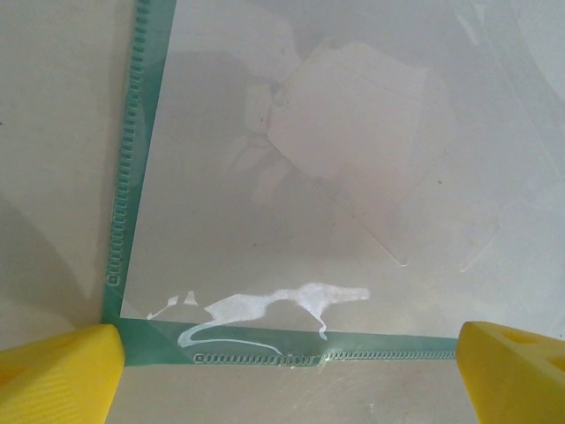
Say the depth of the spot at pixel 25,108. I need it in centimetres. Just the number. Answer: 7.7
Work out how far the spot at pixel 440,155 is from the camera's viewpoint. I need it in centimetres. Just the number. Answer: 11.2
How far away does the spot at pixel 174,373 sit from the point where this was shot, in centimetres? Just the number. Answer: 10.7
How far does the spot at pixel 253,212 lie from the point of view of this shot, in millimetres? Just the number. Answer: 99
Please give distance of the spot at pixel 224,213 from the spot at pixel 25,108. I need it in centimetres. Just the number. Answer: 5.2
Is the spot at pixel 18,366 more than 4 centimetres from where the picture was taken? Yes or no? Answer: yes
